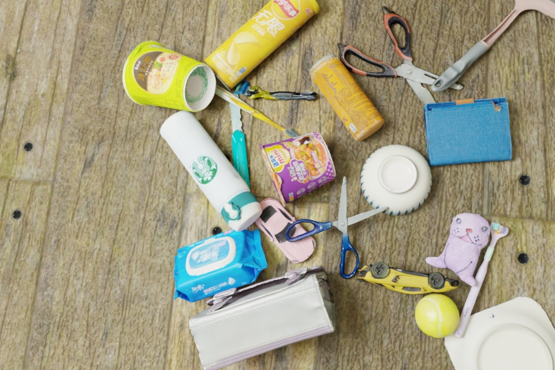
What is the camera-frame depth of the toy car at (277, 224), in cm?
87.5
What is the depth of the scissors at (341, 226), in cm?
84.3
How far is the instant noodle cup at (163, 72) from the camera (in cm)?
88.4
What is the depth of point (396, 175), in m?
0.817
